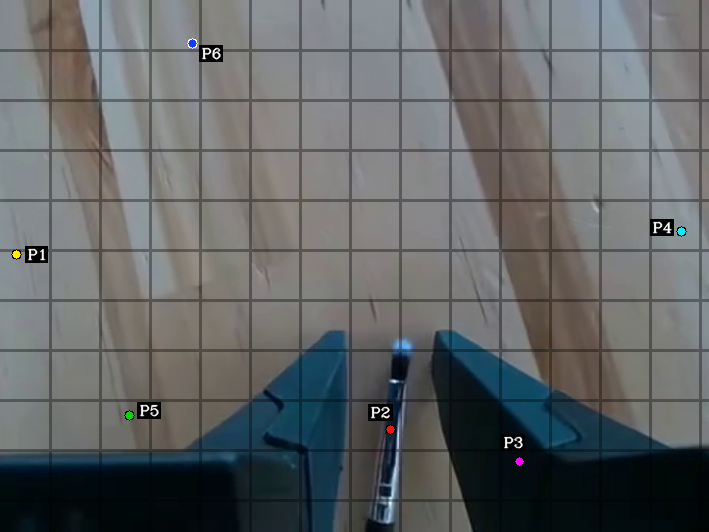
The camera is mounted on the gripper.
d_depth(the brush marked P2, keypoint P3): 1.5 inches
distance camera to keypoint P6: 4.6 inches
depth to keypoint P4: 4.0 inches
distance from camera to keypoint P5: 4.4 inches
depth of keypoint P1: 4.7 inches
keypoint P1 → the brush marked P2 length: 4.0 inches
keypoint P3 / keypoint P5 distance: 3.5 inches
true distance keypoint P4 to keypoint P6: 4.7 inches
